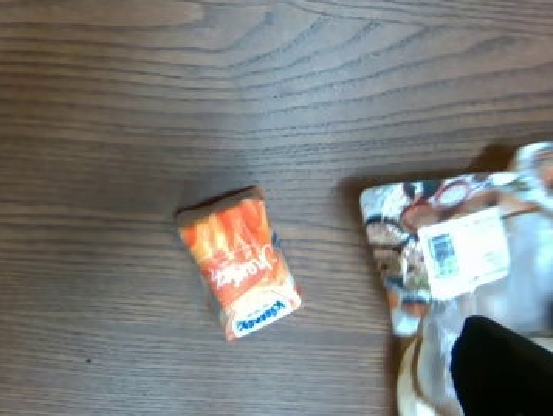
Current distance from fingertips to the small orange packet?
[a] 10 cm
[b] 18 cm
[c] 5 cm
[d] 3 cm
b
